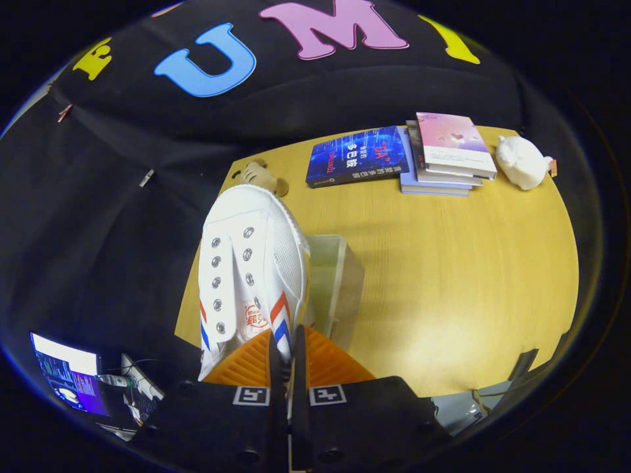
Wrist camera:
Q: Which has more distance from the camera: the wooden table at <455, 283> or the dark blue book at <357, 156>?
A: The dark blue book.
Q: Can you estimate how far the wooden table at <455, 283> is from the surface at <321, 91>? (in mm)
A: 721 mm.
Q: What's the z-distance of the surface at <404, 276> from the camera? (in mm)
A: 390 mm.
